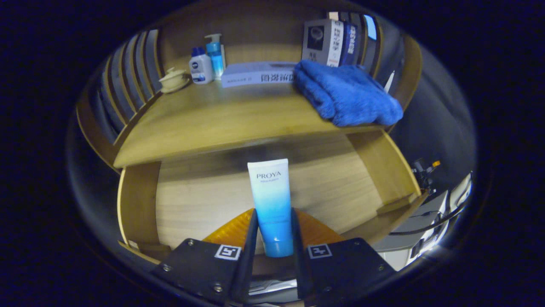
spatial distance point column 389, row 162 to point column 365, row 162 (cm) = 8.1
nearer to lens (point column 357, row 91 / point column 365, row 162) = point column 357, row 91
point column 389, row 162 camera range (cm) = 22.5
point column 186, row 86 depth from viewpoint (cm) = 29.2
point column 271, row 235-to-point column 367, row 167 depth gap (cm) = 17.8
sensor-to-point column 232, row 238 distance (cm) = 8.4
